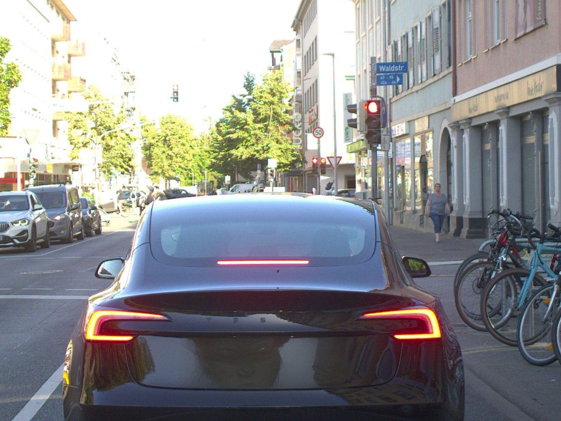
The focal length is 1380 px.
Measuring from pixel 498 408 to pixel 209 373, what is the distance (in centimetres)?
423

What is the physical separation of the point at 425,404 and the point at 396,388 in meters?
0.15

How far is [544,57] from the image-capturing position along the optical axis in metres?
29.9

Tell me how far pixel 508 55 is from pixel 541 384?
24.1 meters

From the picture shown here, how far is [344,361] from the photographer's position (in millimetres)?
5765

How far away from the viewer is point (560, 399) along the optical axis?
9.73 meters

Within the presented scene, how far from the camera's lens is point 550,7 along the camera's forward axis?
2884 centimetres

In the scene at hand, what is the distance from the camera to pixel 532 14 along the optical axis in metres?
30.7

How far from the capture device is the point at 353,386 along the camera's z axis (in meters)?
5.67

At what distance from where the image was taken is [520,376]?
1080cm

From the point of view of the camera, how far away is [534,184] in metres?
32.4

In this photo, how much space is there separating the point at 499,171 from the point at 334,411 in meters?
32.2

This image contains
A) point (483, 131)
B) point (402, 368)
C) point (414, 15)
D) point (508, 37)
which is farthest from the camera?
point (414, 15)

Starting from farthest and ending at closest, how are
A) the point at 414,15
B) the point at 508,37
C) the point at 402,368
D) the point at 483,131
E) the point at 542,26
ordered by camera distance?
the point at 414,15 → the point at 483,131 → the point at 508,37 → the point at 542,26 → the point at 402,368

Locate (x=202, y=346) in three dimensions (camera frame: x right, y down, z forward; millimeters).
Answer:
(-321, 558, 5699)

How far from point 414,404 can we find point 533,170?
27219mm

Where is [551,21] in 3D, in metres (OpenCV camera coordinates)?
(5.67, -3.92, 28.94)

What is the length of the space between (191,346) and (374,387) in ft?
2.56

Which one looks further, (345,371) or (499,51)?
(499,51)

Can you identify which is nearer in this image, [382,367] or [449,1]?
[382,367]

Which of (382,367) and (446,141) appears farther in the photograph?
(446,141)

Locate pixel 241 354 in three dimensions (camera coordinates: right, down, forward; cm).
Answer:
(-16, 59, 571)

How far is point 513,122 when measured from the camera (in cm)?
3279
